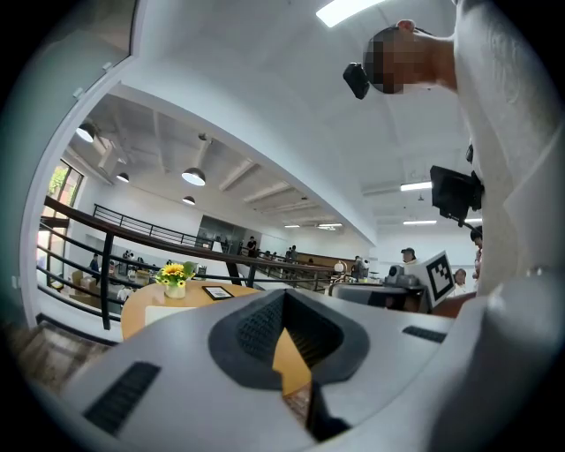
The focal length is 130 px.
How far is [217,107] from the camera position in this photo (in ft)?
3.311

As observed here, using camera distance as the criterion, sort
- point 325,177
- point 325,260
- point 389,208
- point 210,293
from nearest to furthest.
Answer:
point 210,293
point 325,177
point 389,208
point 325,260

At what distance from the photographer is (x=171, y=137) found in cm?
269.3

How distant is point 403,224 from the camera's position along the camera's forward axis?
449.4 centimetres

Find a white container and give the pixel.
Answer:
[172, 312]

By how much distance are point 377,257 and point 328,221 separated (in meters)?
2.612

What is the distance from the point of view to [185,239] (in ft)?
16.326

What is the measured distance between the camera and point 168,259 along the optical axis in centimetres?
432.4

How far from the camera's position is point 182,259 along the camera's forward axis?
4648mm

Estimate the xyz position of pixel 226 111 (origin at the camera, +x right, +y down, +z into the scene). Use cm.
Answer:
(-57.5, -116.5, 107.5)

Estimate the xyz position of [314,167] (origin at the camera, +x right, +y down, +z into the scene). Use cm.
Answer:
(53.2, -91.9, 203.0)

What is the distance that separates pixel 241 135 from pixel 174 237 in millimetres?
5617

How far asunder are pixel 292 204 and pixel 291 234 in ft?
6.633

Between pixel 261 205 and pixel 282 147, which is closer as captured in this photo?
pixel 282 147

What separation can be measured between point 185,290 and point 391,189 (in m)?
4.754

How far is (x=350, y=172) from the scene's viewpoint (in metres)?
3.156

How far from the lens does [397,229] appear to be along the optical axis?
4582mm

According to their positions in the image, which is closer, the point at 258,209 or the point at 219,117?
the point at 219,117
